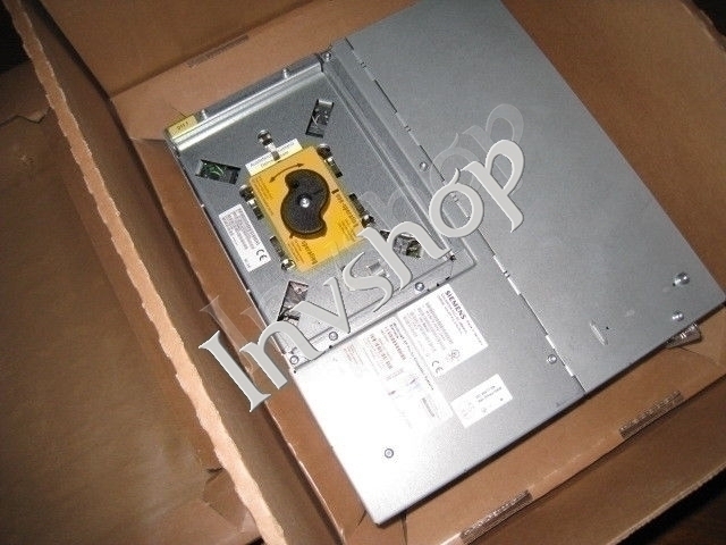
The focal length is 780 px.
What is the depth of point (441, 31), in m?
0.527
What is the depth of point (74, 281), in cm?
57.9
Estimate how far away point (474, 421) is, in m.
0.483
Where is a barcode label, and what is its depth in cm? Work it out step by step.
Position in the image: (244, 237)
Opposite edges: (229, 209), (260, 266)
Apparent size = sqrt((260 - 229)^2 + (266 - 209)^2) = 65 px
Physical size: about 4.2 cm
Depth = focal length * physical size / apparent size = 780 * 4.2 / 65 = 50.4 cm
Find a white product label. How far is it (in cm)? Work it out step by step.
Position in the image: (398, 372)
Opposite edges: (365, 332), (439, 421)
Apparent size = sqrt((439 - 365)^2 + (421 - 332)^2) = 116 px
Physical size: about 7.3 cm
Depth = focal length * physical size / apparent size = 780 * 7.3 / 116 = 49.1 cm
